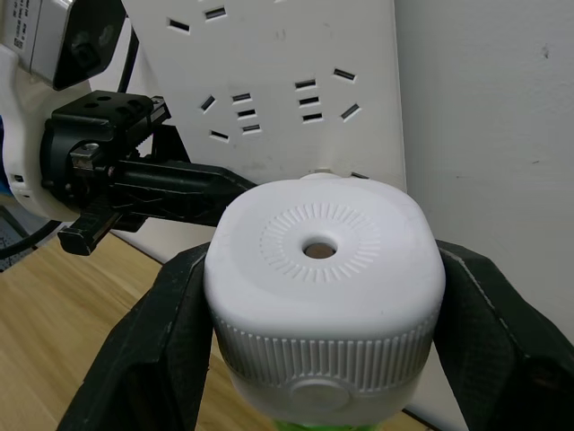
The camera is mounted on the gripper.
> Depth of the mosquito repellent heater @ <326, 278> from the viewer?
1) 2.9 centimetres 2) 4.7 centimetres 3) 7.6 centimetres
3)
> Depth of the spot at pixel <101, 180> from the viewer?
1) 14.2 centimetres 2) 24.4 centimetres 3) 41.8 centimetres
1)
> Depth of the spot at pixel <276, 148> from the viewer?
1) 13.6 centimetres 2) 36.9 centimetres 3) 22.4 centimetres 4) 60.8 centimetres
1)
